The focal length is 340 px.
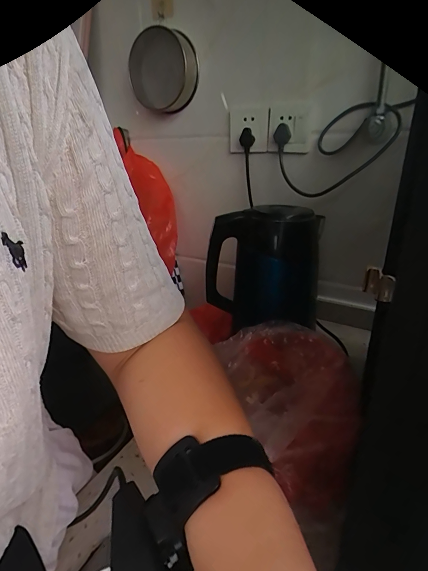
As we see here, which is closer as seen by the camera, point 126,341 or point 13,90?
point 13,90

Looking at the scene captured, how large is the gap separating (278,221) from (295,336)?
189mm

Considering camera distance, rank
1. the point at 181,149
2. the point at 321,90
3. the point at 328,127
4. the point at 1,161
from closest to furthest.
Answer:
1. the point at 1,161
2. the point at 328,127
3. the point at 321,90
4. the point at 181,149

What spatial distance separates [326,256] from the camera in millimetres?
742

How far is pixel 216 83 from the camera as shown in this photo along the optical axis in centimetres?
69.9

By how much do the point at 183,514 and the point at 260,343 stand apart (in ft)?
0.92

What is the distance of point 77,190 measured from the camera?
0.625ft

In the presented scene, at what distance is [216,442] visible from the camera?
0.19 m

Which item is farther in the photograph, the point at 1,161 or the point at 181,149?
the point at 181,149

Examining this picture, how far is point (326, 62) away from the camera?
699mm

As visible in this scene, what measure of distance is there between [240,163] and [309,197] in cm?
17.8

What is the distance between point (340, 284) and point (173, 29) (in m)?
0.63

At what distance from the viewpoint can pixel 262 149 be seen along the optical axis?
685 millimetres

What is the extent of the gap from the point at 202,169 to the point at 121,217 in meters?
0.60

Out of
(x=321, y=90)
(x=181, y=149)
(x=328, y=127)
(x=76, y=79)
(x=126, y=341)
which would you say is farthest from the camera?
(x=181, y=149)

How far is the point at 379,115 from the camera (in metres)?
0.53

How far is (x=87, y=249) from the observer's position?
204 millimetres

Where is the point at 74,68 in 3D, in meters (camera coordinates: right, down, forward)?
(-0.074, -0.116, 0.182)

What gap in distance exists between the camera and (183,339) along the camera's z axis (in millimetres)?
257

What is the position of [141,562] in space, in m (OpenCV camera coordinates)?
(-0.037, 0.143, 0.176)

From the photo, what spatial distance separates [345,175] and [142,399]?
0.57 m

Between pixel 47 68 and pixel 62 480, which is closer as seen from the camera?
pixel 47 68

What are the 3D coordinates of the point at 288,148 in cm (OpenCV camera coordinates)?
(14.0, -25.9, 64.5)
